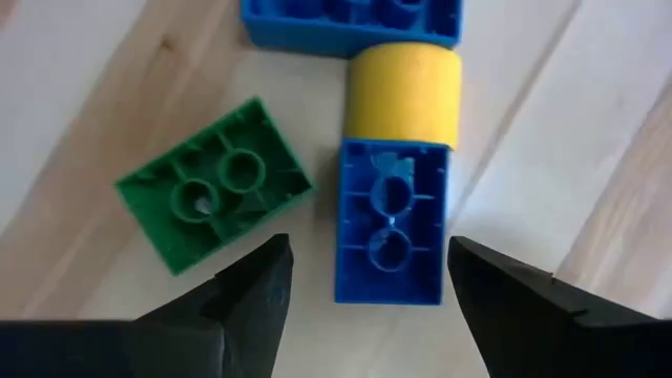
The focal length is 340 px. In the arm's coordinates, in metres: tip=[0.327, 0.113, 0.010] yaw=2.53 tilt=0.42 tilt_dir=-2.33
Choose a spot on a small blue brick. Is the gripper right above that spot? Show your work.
Small blue brick: pixel (391, 236)
Where the gripper would land: (373, 248)
Gap right in the picture ≈ 0.004 m
Gap up in the picture ≈ 0.005 m
Picture right, in the arm's axes = (cos(yaw), sin(yaw)) = (cos(2.53), sin(2.53)) = (-0.819, 0.574)
Picture up, in the arm's axes = (-sin(yaw), cos(yaw)) = (-0.574, -0.819)
Move = gap right · picture right + gap up · picture up = 0.004 · (-0.819, 0.574) + 0.005 · (-0.574, -0.819) = (-0.006, -0.002) m
Target = tip + move = (0.327, 0.113) + (-0.006, -0.002) = (0.321, 0.111) m
Length of the move = √((-0.006)² + (-0.002)²) = 0.006 m
Lined up (within 0.02 m)? 0.006 < 0.02, so yes
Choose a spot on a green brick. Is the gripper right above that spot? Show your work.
Green brick: pixel (215, 183)
Where the gripper would land: (373, 248)
Gap right in the picture ≈ -0.049 m
Gap up in the picture ≈ 0.021 m
Picture right, in the arm's axes = (cos(yaw), sin(yaw)) = (cos(2.53), sin(2.53)) = (-0.819, 0.574)
Picture up, in the arm's axes = (-sin(yaw), cos(yaw)) = (-0.574, -0.819)
Move = gap right · picture right + gap up · picture up = -0.049 · (-0.819, 0.574) + 0.021 · (-0.574, -0.819) = (0.028, -0.045) m
Target = tip + move = (0.327, 0.113) + (0.028, -0.045) = (0.355, 0.068) m
Length of the move = √(0.028² + (-0.045)²) = 0.053 m
Lined up (within 0.02 m)? 0.053 ≥ 0.02, so no
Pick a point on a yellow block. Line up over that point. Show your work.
Yellow block: pixel (404, 96)
Where the gripper would land: (373, 248)
Gap right in the picture ≈ 0.008 m
Gap up in the picture ≈ 0.046 m
Picture right, in the arm's axes = (cos(yaw), sin(yaw)) = (cos(2.53), sin(2.53)) = (-0.819, 0.574)
Picture up, in the arm's axes = (-sin(yaw), cos(yaw)) = (-0.574, -0.819)
Move = gap right · picture right + gap up · picture up = 0.008 · (-0.819, 0.574) + 0.046 · (-0.574, -0.819) = (-0.033, -0.033) m
Target = tip + move = (0.327, 0.113) + (-0.033, -0.033) = (0.294, 0.080) m
Length of the move = √((-0.033)² + (-0.033)²) = 0.047 m
Already lined up (within 0.02 m)? 0.047 ≥ 0.02, so no
